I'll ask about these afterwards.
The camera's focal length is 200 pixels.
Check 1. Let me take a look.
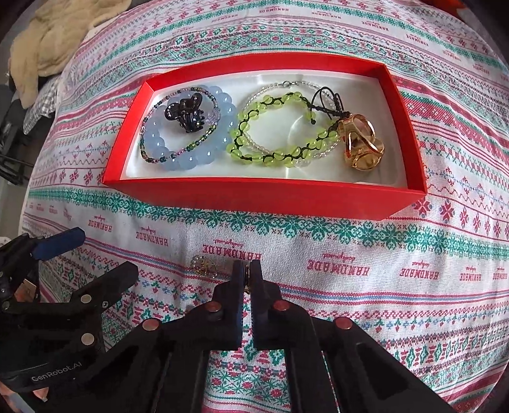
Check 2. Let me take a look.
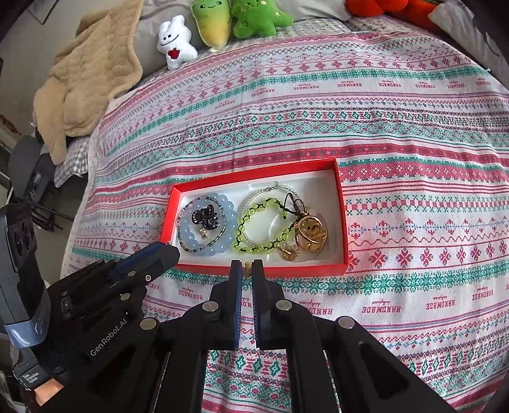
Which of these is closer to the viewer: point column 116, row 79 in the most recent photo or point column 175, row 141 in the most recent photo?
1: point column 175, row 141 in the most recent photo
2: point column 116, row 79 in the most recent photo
1: point column 175, row 141 in the most recent photo
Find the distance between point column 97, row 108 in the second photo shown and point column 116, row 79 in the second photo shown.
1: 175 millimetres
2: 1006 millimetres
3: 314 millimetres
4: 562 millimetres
1: 175 millimetres
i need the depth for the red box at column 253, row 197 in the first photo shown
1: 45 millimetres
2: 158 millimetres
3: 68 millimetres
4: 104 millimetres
4: 104 millimetres
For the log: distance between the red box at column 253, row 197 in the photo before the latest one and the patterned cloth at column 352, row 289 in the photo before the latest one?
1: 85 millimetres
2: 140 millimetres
1: 85 millimetres
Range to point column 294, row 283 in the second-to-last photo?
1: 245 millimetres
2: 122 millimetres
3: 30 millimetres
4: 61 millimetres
2: 122 millimetres
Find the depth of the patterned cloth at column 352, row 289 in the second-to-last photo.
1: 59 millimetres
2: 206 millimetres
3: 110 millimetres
3: 110 millimetres
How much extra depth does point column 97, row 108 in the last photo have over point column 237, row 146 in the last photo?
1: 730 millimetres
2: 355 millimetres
2: 355 millimetres
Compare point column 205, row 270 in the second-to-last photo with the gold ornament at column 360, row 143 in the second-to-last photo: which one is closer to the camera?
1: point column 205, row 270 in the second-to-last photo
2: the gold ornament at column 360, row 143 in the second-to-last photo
2: the gold ornament at column 360, row 143 in the second-to-last photo
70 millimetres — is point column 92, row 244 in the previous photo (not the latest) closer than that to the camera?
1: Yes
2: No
2: No
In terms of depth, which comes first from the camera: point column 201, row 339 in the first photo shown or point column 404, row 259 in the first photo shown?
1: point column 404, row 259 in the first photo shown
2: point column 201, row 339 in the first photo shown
2: point column 201, row 339 in the first photo shown
